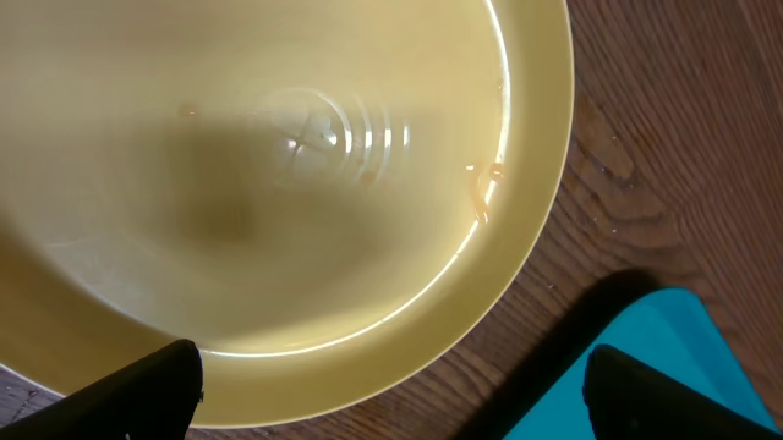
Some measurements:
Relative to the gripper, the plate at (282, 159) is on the left.
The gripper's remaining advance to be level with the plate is 5.9 cm.
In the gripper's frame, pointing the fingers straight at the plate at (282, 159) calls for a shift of 3.7 cm left and 3.2 cm up.
